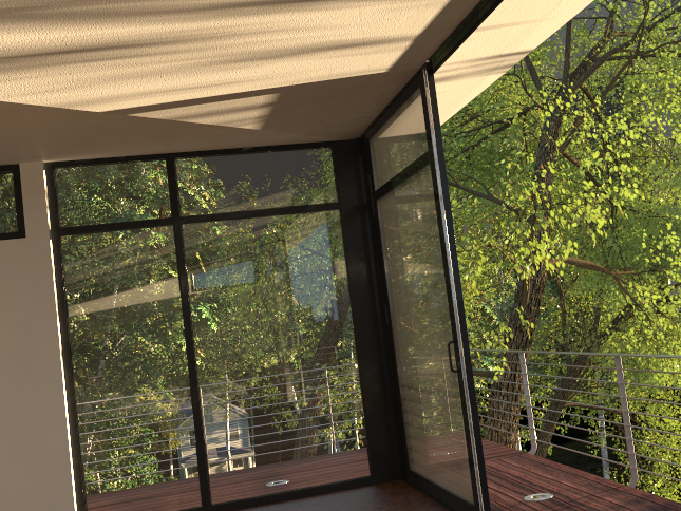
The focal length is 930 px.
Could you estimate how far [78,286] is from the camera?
21.4 ft

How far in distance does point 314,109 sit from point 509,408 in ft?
17.6

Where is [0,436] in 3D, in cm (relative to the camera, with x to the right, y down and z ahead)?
(-213, 114, 626)

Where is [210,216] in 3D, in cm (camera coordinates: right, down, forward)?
(-90, -27, 668)

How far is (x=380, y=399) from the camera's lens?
22.2ft

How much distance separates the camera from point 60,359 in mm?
6354

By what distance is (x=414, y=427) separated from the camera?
20.3ft

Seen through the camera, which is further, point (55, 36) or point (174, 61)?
point (174, 61)

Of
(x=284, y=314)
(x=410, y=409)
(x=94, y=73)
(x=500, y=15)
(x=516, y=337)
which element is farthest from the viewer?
(x=516, y=337)

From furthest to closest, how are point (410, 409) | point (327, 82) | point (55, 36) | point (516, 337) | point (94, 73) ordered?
point (516, 337) → point (410, 409) → point (327, 82) → point (94, 73) → point (55, 36)

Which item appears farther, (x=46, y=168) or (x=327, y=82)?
(x=46, y=168)

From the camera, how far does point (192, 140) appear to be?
595 cm

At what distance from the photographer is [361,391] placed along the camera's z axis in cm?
676

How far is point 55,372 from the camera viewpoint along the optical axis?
6.34 meters

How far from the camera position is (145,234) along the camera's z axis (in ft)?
21.7

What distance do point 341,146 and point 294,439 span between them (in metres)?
2.12

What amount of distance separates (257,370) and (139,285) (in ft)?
3.22

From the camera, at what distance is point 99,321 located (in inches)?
257

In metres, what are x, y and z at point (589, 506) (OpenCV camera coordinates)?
(1.35, 1.37, 5.00)

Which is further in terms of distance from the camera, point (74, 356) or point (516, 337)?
point (516, 337)

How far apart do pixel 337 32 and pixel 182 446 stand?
11.7 feet

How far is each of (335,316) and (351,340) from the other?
0.68 ft

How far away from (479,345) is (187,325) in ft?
111
